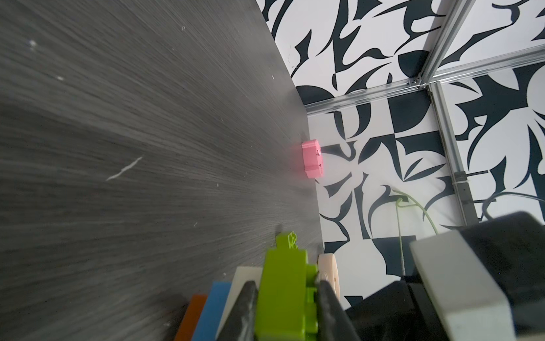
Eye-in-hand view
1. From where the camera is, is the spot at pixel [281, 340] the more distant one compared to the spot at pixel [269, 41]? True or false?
False
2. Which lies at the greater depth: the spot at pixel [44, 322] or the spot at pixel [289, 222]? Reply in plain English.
In this photo, of the spot at pixel [44, 322] and the spot at pixel [289, 222], the more distant one is the spot at pixel [289, 222].
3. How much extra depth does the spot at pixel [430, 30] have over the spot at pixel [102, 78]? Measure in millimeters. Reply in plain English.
Taking the spot at pixel [102, 78] as the reference, the spot at pixel [430, 30] is farther away by 442 millimetres.
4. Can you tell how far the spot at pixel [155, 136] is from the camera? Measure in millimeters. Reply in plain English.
The depth of the spot at pixel [155, 136] is 141 millimetres.
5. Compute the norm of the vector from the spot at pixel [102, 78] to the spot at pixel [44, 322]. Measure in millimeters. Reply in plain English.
The spot at pixel [102, 78] and the spot at pixel [44, 322] are 99 millimetres apart.
